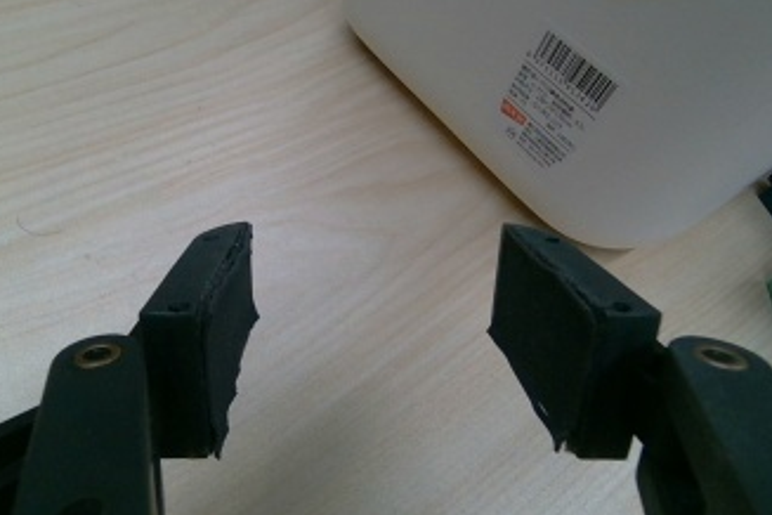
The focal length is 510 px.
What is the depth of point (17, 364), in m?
0.135
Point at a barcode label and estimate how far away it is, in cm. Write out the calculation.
Pixel: (581, 76)
Endpoints: (542, 42), (608, 99)
Apparent size = √((608 − 542)² + (99 − 42)²) = 87 px
True size ≈ 2.3 cm
Depth = focal length × true size ÷ apparent size = 510 × 2.3 ÷ 87 = 13.5 cm
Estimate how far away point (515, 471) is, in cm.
13.6
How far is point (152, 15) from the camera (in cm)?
22.0
